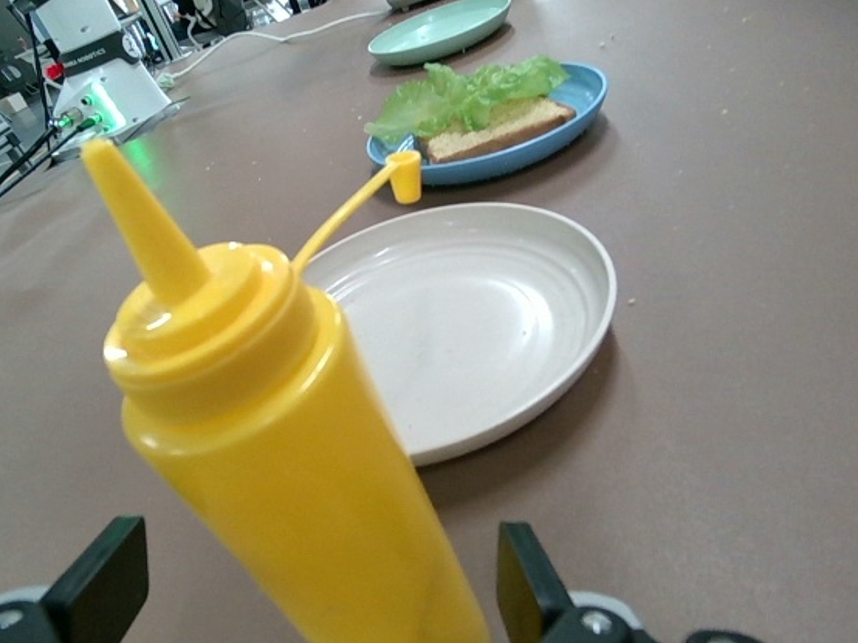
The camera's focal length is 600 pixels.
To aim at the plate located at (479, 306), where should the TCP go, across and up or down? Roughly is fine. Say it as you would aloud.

seventy-two millimetres right and forty-six millimetres up

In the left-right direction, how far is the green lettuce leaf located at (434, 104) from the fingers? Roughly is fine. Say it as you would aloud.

seventy-one millimetres right

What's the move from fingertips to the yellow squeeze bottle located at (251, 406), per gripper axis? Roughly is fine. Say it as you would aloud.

nine millimetres left, fifty-two millimetres up and sixty millimetres back

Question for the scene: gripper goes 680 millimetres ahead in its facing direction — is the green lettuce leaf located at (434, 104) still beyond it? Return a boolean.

false

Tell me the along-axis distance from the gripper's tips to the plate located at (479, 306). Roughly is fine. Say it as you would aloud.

one hundred sixty-five millimetres

